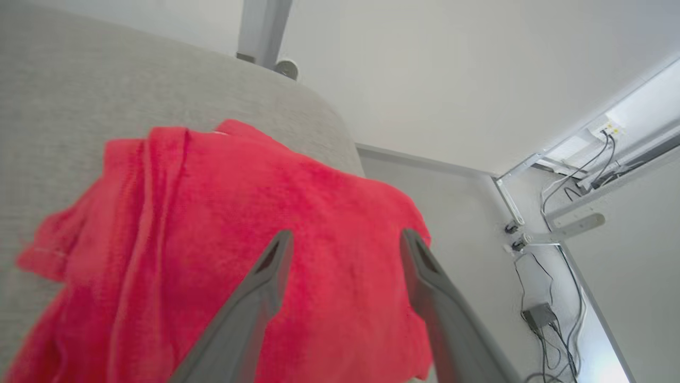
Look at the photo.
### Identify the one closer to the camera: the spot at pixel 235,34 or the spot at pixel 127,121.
the spot at pixel 127,121

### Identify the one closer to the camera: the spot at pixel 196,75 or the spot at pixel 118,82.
the spot at pixel 118,82

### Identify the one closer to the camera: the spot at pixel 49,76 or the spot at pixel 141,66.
the spot at pixel 49,76

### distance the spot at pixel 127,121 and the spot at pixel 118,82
1.9 in

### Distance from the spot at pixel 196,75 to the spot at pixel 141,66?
1.8 in

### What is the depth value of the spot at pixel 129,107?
8.0 in

